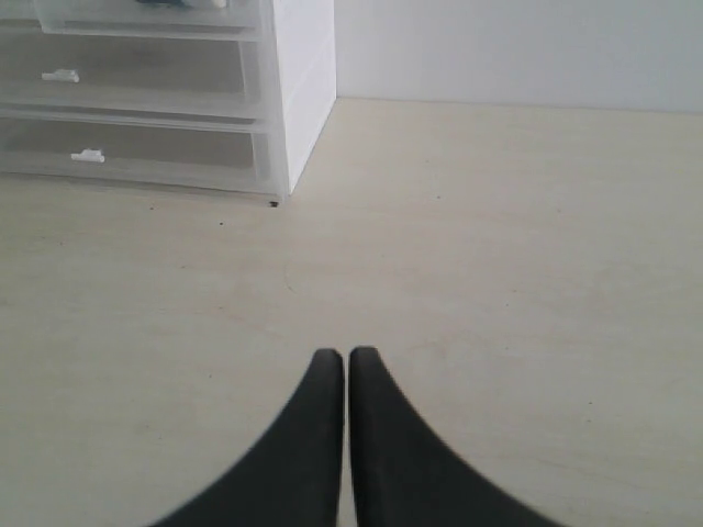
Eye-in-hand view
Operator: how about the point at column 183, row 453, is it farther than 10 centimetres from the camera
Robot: Yes
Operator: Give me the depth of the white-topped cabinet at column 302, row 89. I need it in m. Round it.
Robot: 0.50 metres from the camera.
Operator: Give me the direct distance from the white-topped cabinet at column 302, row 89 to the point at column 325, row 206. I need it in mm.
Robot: roughly 114 millimetres
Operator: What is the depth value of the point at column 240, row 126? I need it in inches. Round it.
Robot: 18 inches, roughly.
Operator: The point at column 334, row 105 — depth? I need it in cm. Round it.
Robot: Around 66 centimetres.
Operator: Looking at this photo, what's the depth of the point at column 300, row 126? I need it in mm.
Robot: I'd say 505 millimetres.
